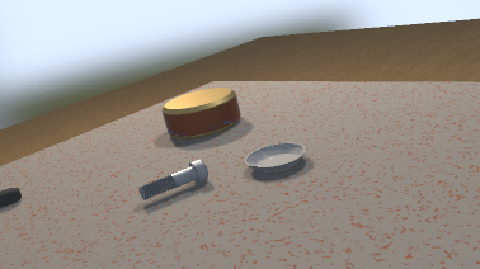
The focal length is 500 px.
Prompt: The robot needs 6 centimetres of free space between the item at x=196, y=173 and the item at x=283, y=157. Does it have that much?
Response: No

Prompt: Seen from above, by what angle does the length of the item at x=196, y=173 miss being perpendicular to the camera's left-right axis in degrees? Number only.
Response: 66

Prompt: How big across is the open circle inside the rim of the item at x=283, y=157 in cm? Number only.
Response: 5

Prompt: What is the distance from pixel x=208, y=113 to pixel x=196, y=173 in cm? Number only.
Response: 13

